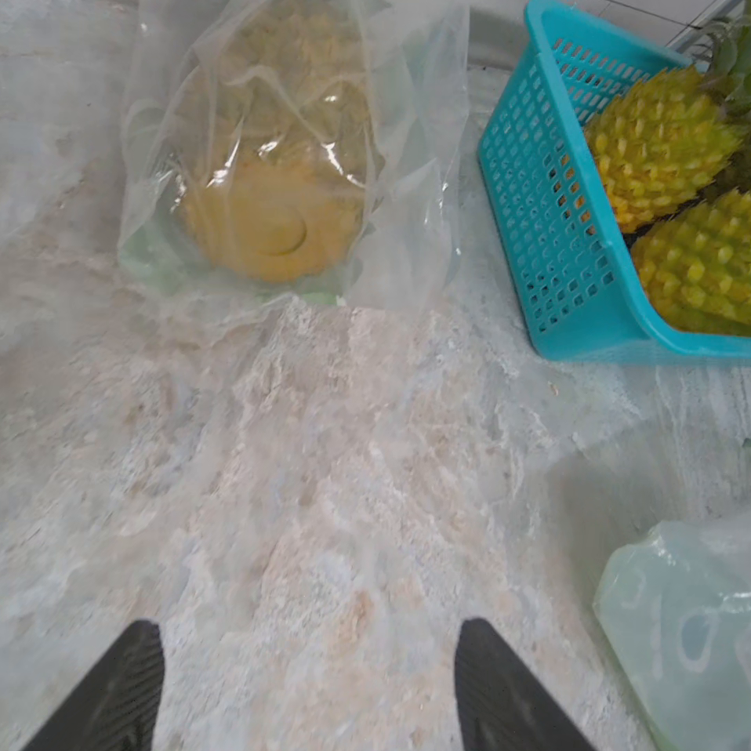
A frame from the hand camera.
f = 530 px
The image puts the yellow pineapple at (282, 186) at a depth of 22 cm.
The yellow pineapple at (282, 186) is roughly 8 cm across.
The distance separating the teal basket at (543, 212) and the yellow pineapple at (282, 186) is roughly 23 cm.
